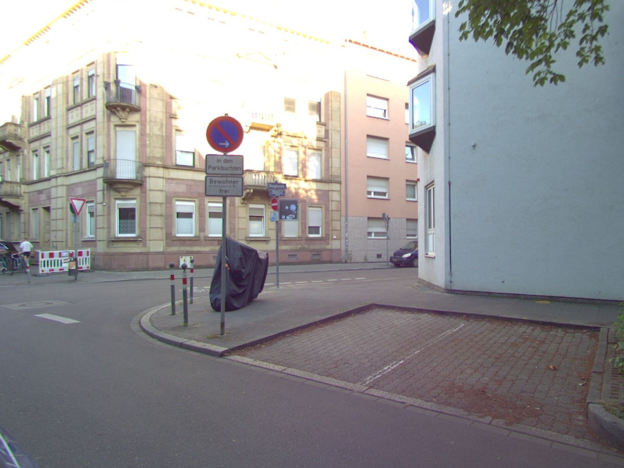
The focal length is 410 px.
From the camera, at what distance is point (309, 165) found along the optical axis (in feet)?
84.1

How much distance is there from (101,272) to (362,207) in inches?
617

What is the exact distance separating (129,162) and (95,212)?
3.16 m

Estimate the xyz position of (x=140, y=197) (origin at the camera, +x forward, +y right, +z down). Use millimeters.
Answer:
(20566, -8368, -1737)

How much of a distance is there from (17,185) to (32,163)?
5.41 feet

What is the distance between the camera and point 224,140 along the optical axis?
6.47 m

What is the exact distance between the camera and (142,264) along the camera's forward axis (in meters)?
20.5

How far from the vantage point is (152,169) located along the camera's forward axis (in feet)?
68.0

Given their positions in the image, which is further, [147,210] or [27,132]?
[27,132]

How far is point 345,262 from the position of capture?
86.9 feet

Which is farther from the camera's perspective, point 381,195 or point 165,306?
point 381,195

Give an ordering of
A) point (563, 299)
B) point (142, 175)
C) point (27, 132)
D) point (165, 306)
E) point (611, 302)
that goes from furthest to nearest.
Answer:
point (27, 132) > point (142, 175) > point (165, 306) > point (563, 299) > point (611, 302)

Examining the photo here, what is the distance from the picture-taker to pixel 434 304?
863 centimetres

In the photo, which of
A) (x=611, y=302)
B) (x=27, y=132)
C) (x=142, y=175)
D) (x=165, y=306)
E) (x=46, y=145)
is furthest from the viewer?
(x=27, y=132)

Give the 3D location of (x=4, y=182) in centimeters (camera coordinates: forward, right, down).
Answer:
(2603, -1878, -306)

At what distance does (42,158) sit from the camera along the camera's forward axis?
1008 inches

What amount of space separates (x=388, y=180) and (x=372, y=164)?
5.65 feet

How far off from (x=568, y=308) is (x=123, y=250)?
61.7 ft

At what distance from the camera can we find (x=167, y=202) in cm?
2120

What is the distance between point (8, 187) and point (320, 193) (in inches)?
758

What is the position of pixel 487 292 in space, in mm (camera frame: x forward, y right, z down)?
(9634, 4177, 1348)

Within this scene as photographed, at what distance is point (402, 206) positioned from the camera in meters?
29.0
